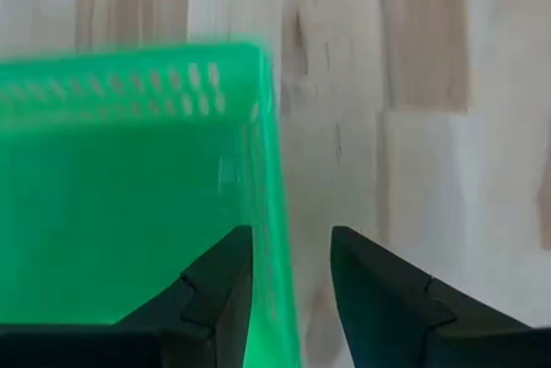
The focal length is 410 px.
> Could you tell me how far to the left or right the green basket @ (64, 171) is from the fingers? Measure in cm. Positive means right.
-10.1
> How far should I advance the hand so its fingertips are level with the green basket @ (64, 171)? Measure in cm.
7.6
